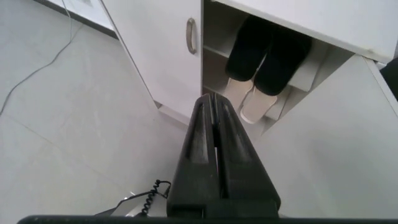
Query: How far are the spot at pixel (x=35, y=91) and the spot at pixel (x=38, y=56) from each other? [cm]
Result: ~20.0cm
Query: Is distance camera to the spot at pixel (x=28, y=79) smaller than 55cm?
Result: nope
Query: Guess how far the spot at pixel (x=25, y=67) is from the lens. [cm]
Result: ~100.5cm
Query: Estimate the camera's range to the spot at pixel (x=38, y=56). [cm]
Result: ~101.4cm
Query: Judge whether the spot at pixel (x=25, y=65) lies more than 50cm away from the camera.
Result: yep
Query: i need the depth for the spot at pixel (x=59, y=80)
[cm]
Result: ~95.1cm
